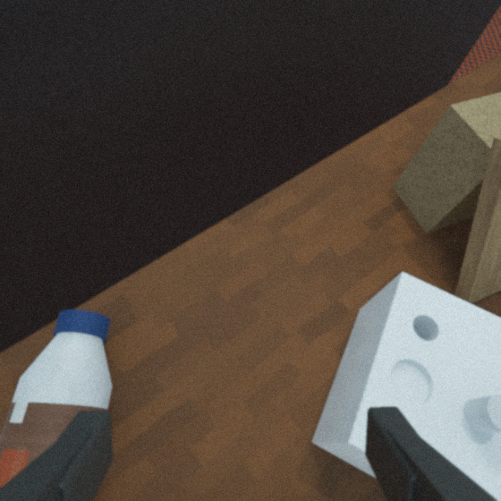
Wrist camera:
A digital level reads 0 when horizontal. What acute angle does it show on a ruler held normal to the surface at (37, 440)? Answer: ~85°.
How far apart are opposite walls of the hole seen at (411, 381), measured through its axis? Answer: ~2.2 centimetres.
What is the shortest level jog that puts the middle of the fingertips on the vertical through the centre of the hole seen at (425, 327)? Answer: ~11.8 centimetres.
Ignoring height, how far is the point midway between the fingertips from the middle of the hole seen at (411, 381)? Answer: ~9.5 centimetres.
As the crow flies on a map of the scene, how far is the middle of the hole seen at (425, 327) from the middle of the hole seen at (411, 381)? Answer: ~3.2 centimetres.
